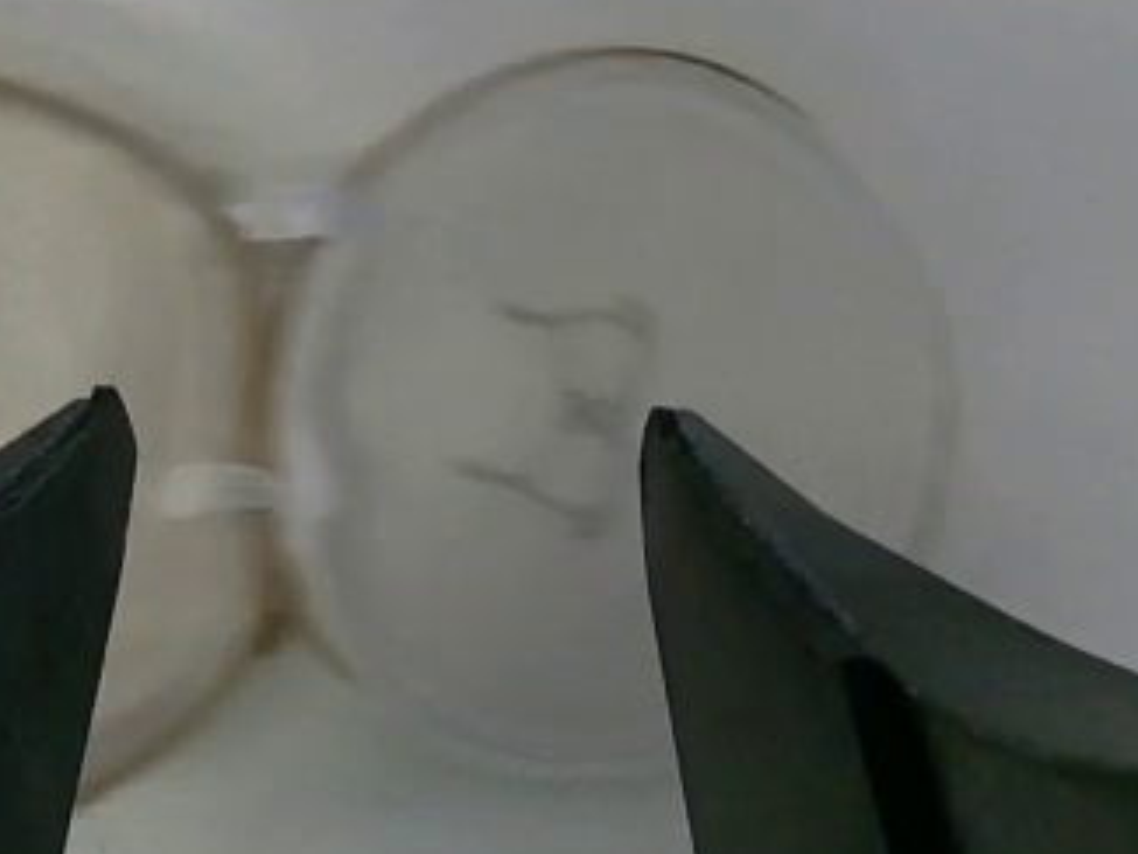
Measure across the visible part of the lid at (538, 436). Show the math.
Real span ≈ 16.4 cm
Edge pixels: (320, 627), (843, 171)
Span in pixels = √((843 − 320)² + (627 − 171)²) = 694 px
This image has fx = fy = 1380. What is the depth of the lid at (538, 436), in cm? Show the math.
Distance = focal length × real span ÷ span in pixels = 1380 × 16.4 ÷ 694 = 32.6 cm
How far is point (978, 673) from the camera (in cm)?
7.7
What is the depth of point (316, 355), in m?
0.318
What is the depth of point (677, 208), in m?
0.327
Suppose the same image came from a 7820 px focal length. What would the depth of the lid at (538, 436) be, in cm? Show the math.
Distance = focal length × real span ÷ span in pixels = 7820 × 16.4 ÷ 694 = 184.8 cm
